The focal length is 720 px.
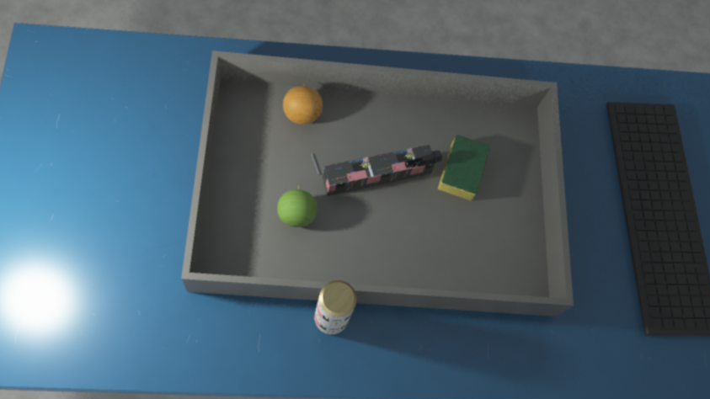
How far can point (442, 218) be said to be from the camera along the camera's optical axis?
1233mm

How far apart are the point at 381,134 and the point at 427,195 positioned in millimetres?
139

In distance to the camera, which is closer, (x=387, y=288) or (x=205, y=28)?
(x=387, y=288)

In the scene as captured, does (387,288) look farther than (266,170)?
No

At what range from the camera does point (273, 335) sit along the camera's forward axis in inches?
44.53

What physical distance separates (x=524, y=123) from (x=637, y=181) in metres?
0.223

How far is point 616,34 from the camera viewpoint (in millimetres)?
2516

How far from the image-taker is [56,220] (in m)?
1.162

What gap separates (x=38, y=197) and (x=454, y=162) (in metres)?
0.690

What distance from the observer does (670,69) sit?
2.485 m

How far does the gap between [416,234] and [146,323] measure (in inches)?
18.01

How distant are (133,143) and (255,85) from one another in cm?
23.5

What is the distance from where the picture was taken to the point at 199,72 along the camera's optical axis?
4.237ft

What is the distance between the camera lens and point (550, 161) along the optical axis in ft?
4.087

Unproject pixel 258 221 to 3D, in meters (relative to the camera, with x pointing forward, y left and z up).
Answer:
(1.195, 0.159, -0.037)

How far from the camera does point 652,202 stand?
1272mm

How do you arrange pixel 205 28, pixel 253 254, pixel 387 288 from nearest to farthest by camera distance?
pixel 387 288 → pixel 253 254 → pixel 205 28

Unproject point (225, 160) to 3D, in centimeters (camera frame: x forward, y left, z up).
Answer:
(123.0, 22.1, 6.7)

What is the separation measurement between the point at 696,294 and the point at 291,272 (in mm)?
677

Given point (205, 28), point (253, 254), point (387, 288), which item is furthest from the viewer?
point (205, 28)

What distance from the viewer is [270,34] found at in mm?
2366

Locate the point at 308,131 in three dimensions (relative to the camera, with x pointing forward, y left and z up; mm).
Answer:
(1267, 81, 119)
